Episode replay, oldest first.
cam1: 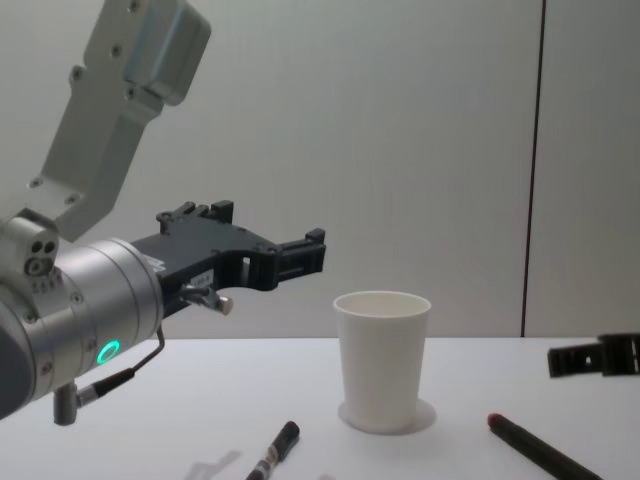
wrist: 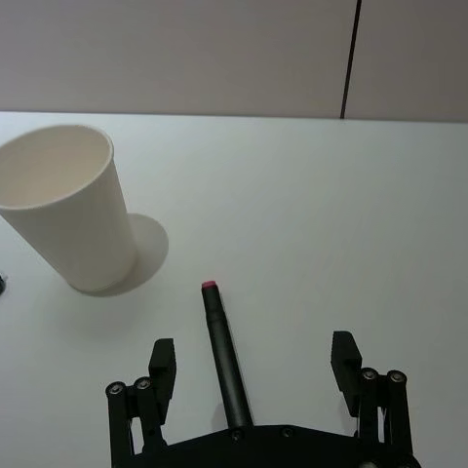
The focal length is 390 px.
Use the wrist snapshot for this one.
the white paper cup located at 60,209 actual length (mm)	124
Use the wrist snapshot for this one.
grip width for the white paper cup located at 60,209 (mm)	83
